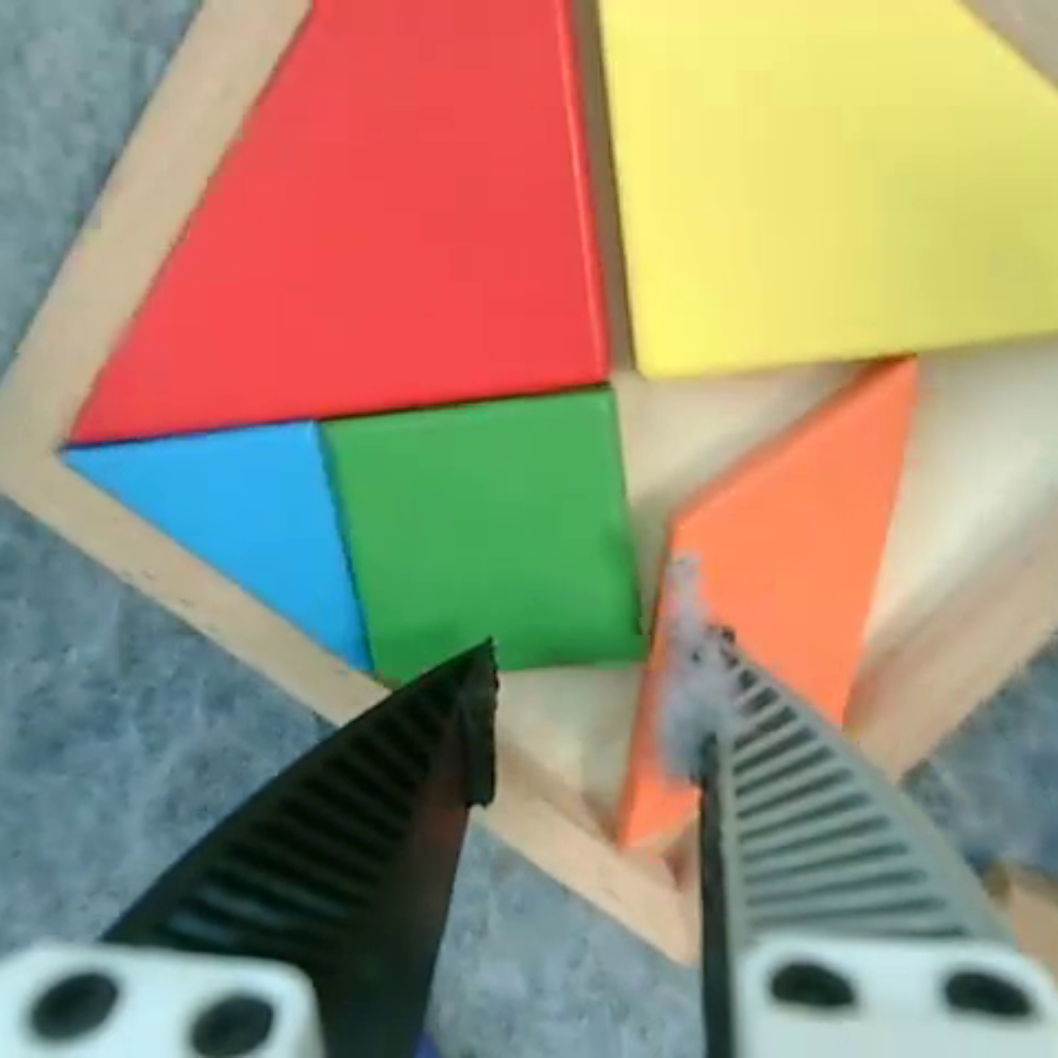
Would the yellow triangle near (856, 181) be on the left or right hand side of a person facing the camera head-on? -> left
Which side of the yellow triangle near (856, 181) needs a block so the green square can't slide sideways into it, left or right, from the camera's view? -> left
In pixel coordinates where y counts downward from the top row, which of the yellow triangle near (856, 181) or the green square has the larger y value? -> the green square
